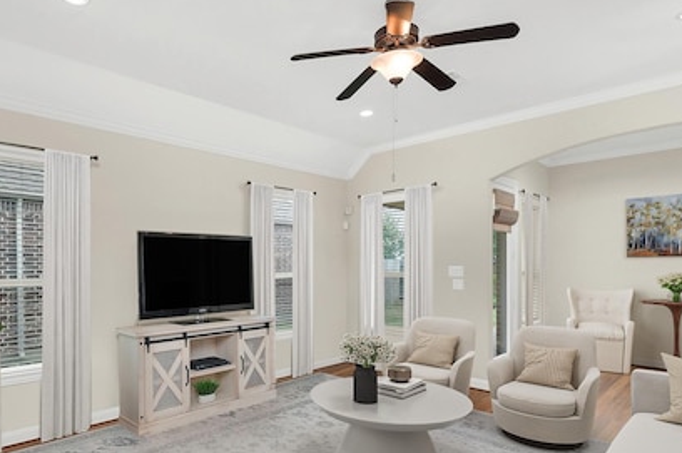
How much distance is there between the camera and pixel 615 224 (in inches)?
275

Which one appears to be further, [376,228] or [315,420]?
[376,228]

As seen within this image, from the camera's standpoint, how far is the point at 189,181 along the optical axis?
174 inches

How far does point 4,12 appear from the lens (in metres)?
2.55

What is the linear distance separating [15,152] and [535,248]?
6538 mm

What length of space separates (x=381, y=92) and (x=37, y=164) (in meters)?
3.04

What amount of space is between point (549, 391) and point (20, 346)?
416cm

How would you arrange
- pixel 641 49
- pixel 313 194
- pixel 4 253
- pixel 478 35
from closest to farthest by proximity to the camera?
pixel 478 35 < pixel 4 253 < pixel 641 49 < pixel 313 194

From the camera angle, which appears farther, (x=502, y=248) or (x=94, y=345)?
(x=502, y=248)

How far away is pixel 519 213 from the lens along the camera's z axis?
635 cm

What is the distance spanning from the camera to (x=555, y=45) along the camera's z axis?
3.59m

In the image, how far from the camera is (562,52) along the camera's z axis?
3.71 m

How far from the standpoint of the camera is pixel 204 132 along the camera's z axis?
4469mm

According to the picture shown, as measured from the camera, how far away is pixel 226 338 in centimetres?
426

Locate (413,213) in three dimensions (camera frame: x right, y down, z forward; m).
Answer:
(0.81, -0.13, 5.60)

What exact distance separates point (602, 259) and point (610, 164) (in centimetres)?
134

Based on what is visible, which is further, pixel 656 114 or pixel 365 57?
pixel 656 114

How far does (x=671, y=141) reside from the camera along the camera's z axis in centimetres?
667

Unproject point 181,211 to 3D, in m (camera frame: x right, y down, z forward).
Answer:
(-1.63, -0.15, 4.31)

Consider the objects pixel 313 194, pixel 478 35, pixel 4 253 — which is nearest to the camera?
pixel 478 35

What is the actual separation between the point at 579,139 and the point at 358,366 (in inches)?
123

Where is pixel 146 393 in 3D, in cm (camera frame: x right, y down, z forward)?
(-160, 137, 333)

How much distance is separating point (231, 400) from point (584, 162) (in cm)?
609
